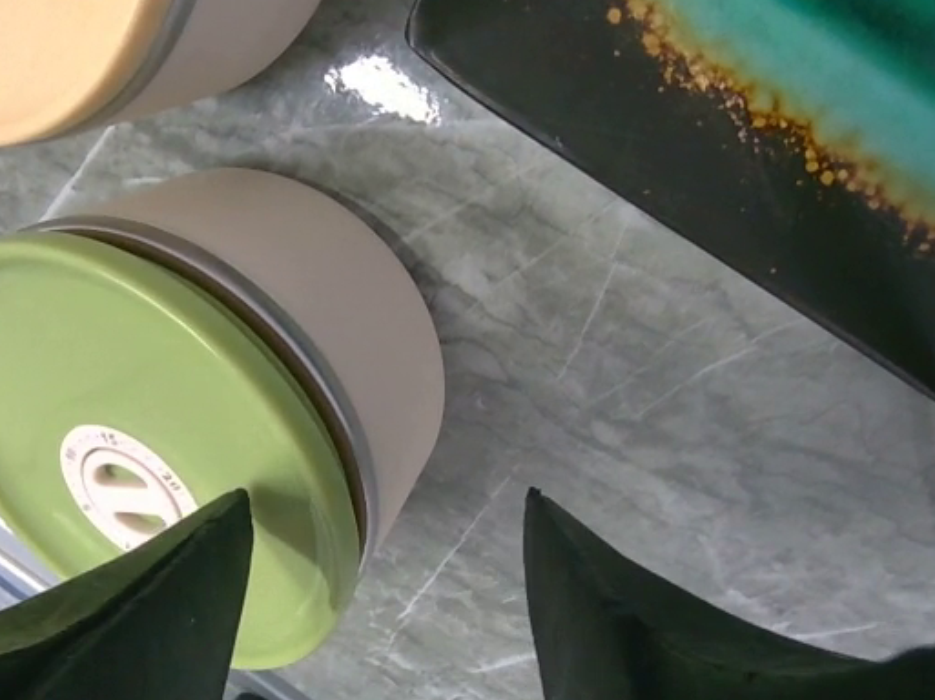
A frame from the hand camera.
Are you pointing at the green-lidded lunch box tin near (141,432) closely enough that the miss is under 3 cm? No.
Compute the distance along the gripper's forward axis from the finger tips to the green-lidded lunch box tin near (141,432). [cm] 1.8
